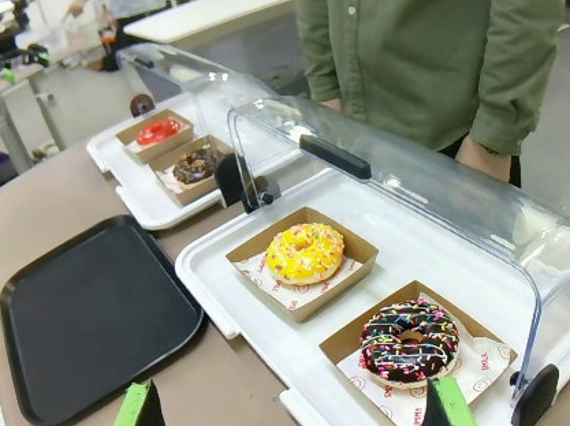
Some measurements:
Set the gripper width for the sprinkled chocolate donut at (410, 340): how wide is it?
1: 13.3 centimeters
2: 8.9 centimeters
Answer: 2: 8.9 centimeters
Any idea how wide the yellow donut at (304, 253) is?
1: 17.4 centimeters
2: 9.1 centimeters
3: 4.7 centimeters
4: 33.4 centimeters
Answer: 2: 9.1 centimeters
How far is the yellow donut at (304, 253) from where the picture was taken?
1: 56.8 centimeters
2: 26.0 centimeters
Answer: 1: 56.8 centimeters
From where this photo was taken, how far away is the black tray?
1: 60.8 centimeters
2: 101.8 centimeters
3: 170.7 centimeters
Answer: 1: 60.8 centimeters
